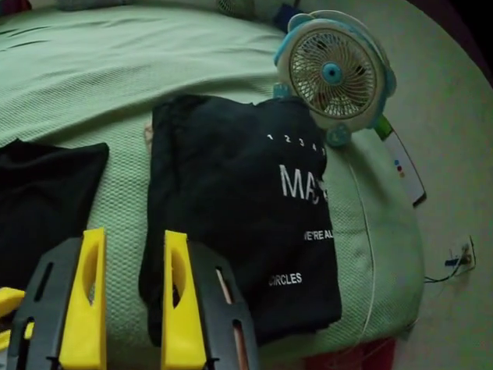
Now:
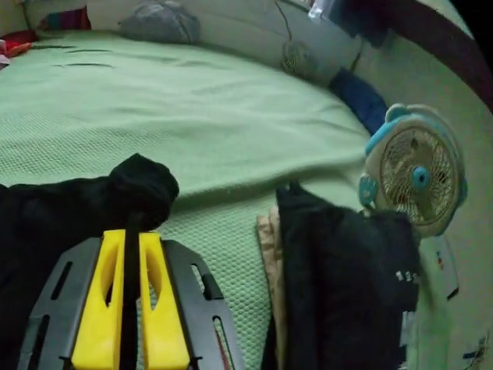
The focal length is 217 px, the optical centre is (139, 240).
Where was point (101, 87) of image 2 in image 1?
[35, 60]
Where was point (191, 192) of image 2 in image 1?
[91, 117]
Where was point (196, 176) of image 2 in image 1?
[102, 108]
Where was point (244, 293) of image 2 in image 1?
[131, 175]
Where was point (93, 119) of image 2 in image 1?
[27, 87]
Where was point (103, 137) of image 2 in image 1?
[34, 98]
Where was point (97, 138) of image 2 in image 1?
[29, 99]
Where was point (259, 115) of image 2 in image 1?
[172, 53]
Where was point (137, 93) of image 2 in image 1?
[64, 58]
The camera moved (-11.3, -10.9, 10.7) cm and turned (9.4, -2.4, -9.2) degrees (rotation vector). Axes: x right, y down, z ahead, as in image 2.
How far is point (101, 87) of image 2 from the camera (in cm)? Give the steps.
In image 1: (35, 60)
Lens distortion: too large to triangulate
Estimated depth ≈ 49.4 cm
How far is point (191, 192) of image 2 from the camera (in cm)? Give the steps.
In image 1: (91, 117)
Lens distortion: too large to triangulate
Estimated depth ≈ 29.2 cm
